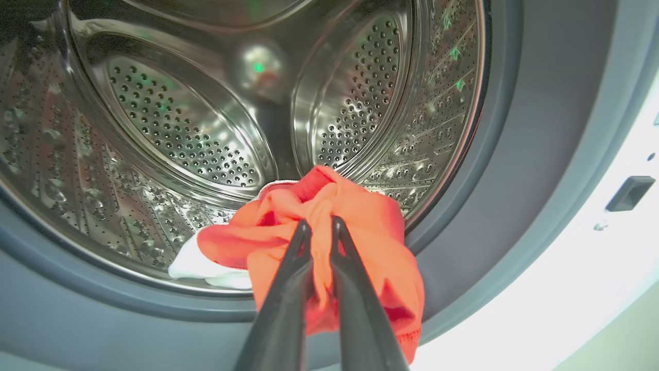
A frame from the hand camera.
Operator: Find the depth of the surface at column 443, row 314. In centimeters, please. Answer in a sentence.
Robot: The camera sees the surface at column 443, row 314 at a depth of 15 cm.
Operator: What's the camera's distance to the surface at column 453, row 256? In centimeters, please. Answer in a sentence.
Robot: The surface at column 453, row 256 appears at a camera distance of 14 cm.
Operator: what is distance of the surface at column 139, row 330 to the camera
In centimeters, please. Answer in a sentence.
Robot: The z-distance from the camera to the surface at column 139, row 330 is 17 cm.
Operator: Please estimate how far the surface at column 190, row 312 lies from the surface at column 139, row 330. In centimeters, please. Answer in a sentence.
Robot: The vector from the surface at column 190, row 312 to the surface at column 139, row 330 has a length of 3 cm.
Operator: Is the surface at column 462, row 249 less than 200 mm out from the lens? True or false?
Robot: True.
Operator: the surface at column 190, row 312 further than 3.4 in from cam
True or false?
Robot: True.
